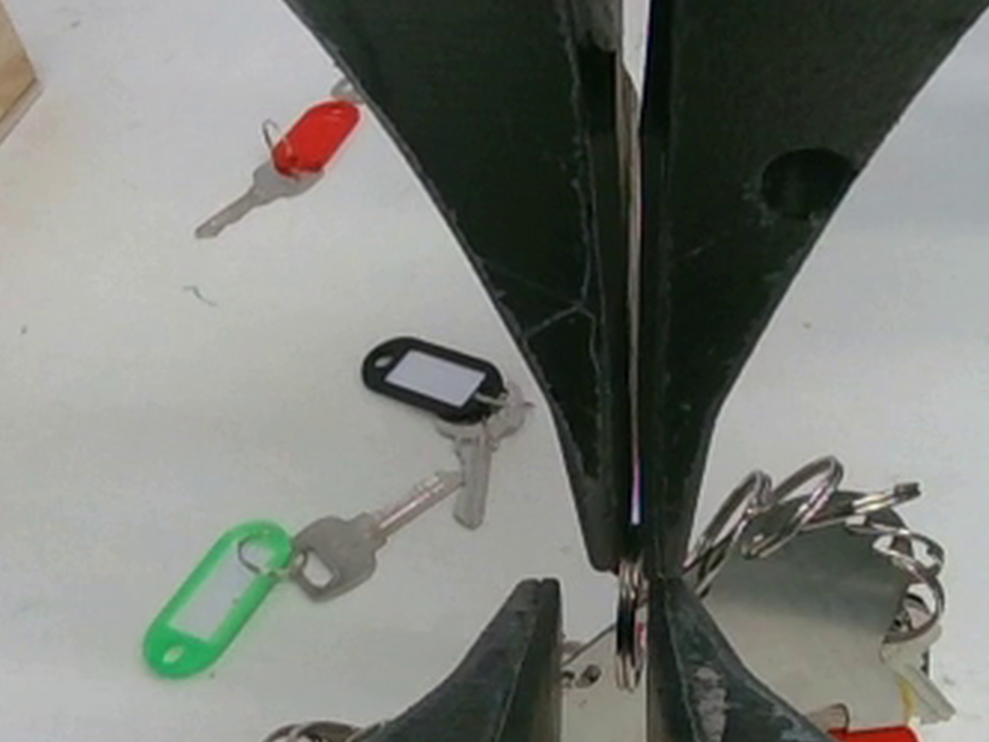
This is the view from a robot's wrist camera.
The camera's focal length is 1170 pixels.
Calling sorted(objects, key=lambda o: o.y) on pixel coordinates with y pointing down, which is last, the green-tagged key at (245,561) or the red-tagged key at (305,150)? the green-tagged key
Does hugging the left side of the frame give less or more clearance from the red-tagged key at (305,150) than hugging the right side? less
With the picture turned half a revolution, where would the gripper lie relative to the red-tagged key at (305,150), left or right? left
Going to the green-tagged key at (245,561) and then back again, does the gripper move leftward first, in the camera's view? yes
